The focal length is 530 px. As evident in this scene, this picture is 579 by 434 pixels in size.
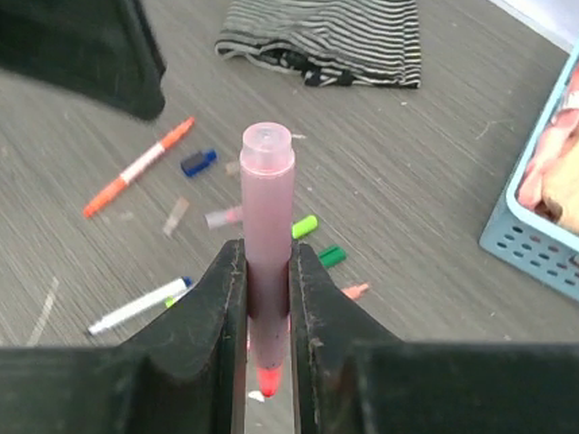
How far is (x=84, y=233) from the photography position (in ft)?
1.448

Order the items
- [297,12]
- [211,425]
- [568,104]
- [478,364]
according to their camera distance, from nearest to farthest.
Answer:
[478,364] → [211,425] → [568,104] → [297,12]

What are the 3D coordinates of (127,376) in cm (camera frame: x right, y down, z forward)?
(-1.2, 1.2, 4.0)

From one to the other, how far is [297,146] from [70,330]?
254 millimetres

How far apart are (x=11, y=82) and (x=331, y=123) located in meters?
0.322

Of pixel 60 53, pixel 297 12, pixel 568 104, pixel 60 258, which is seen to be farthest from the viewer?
pixel 297 12

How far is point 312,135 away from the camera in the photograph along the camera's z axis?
51.1 cm

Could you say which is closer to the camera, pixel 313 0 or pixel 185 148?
pixel 185 148

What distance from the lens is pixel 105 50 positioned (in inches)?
7.77

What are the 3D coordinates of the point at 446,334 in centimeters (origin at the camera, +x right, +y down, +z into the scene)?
(12.4, 9.3, 42.9)

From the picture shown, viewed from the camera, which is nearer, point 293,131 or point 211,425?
point 211,425

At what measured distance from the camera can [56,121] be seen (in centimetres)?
49.3

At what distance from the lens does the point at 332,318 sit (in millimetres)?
90

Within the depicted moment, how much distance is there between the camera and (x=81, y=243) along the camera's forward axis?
0.437 metres

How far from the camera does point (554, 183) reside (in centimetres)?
41.4

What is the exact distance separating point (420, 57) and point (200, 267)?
1.088 feet

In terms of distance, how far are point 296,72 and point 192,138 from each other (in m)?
0.134

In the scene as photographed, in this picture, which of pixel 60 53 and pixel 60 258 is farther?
pixel 60 258

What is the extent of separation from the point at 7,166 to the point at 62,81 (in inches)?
12.39

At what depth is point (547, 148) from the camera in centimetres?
41.3

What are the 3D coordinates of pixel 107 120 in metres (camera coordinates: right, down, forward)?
(-0.175, -0.093, 0.499)

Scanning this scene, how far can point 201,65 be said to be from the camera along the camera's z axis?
1.778 feet

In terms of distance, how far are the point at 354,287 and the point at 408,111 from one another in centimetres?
20.6
